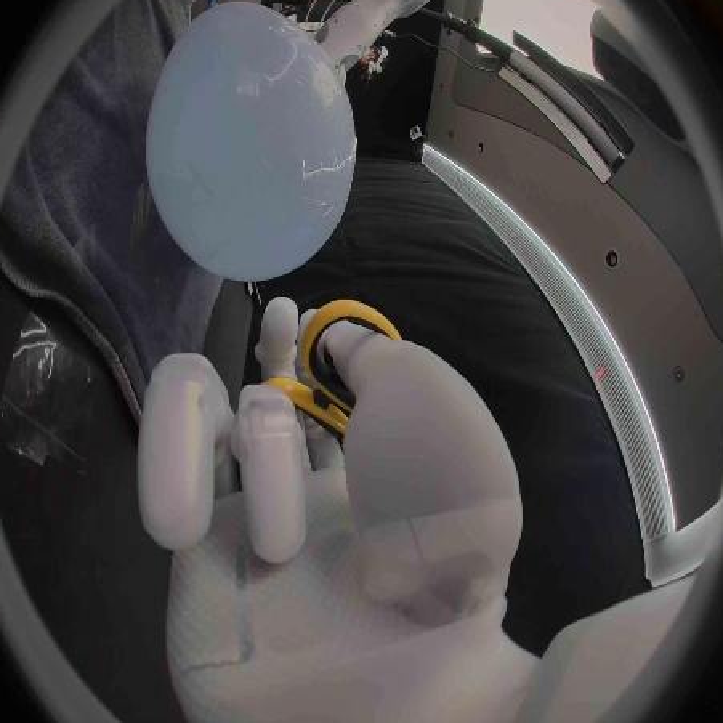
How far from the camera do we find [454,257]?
46.69 inches

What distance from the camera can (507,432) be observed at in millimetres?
717

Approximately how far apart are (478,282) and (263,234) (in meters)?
1.258

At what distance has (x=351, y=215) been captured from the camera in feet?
4.070

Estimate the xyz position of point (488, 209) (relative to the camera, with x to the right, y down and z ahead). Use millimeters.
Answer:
(1108, -1059, 1529)

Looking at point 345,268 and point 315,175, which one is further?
point 345,268

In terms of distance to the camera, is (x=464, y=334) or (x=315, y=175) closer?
(x=315, y=175)

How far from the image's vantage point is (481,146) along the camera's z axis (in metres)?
1.433

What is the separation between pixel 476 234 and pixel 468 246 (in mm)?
240

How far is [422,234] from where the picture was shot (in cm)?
124.5

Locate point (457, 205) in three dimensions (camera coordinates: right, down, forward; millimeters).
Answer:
(864, -1108, 1640)

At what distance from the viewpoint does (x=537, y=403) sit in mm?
797

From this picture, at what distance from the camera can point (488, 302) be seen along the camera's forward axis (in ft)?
3.415

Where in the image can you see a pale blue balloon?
(250,133)

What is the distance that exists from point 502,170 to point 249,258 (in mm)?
2105

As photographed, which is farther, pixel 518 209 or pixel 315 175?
pixel 518 209

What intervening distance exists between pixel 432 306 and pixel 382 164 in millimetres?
1765

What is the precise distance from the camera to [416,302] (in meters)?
0.939
